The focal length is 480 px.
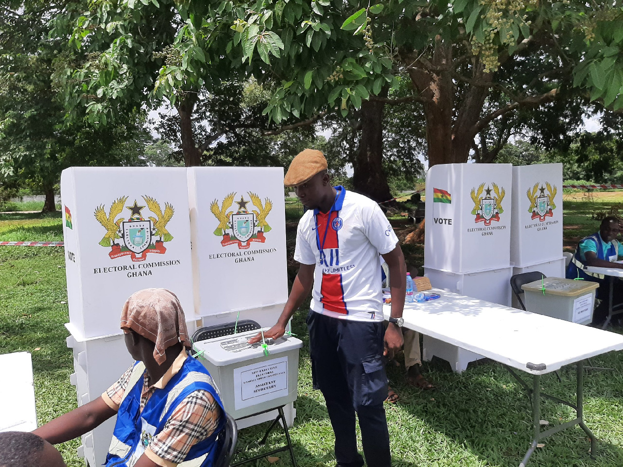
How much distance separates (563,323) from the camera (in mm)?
3297

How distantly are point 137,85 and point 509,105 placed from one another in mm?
6940

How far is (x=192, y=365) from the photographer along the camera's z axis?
72.6 inches

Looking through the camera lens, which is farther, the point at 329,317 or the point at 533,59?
the point at 533,59

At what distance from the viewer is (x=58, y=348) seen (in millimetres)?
5516

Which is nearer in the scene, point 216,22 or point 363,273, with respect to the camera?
point 363,273

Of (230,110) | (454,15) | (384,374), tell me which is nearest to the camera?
(384,374)

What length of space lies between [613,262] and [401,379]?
269 cm

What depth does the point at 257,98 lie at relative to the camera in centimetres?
1661

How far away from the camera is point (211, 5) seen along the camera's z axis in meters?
4.94

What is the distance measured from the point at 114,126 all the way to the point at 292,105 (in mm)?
6948

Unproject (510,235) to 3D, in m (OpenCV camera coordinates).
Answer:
(2.15, 0.02, 5.16)

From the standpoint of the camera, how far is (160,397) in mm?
1805

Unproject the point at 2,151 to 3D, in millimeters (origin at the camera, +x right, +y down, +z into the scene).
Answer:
(-8891, -2352, 13695)

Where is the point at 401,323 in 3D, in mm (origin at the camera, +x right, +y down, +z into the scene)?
(495, 495, 2617)

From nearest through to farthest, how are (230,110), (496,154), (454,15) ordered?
(454,15) < (230,110) < (496,154)

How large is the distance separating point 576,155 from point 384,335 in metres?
15.3

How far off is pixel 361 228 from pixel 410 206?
17085 mm

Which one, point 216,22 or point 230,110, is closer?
point 216,22

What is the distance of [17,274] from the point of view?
985 cm

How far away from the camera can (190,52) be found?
4.98 meters

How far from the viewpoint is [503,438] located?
3414 millimetres

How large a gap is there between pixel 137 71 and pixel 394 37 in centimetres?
353
